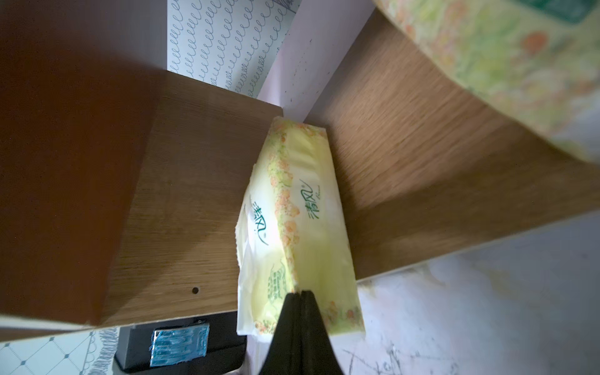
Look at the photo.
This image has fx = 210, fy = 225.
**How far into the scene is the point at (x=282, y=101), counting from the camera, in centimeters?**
34.8 centimeters

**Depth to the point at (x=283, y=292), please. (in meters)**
0.101 meters

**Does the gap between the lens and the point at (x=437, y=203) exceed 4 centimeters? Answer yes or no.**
yes

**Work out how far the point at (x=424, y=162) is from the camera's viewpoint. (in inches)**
4.0 inches

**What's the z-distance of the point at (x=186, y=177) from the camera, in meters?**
0.212 meters

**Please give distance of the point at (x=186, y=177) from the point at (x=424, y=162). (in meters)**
0.207 meters

